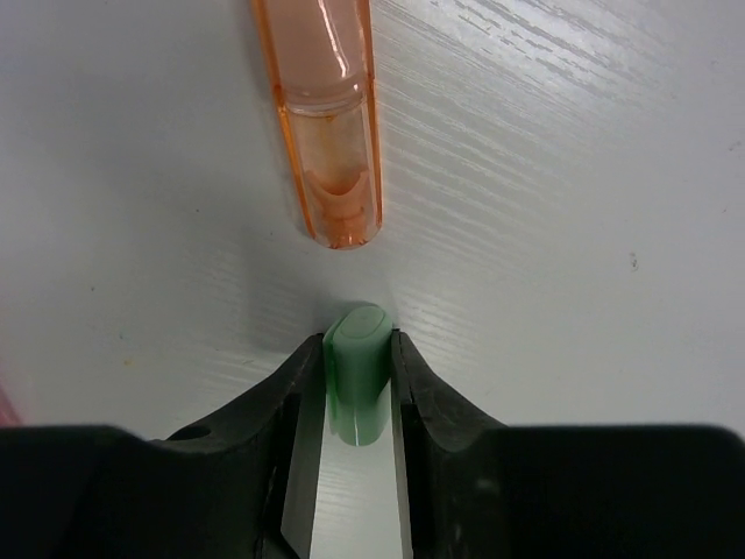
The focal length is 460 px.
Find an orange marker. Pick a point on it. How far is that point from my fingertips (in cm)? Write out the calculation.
Where the fingertips would meet: at (358, 342), depth: about 14.9 cm
Orange marker: at (317, 41), depth: about 10.6 cm
Forward = object depth - fingertip depth = 10.6 - 14.9 = -4.3 cm
Right of the fingertips: about -0.8 cm
Down from the fingertips: about -7.5 cm
Total distance = sqrt(forward^2 + right^2 + down^2) = sqrt((-4.3)^2 + (-0.8)^2 + (-7.5)^2) = 8.7 cm
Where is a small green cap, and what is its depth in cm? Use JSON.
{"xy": [357, 340], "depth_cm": 14.0}
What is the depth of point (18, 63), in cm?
10.8
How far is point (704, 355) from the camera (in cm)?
18.9
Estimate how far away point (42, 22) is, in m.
0.105
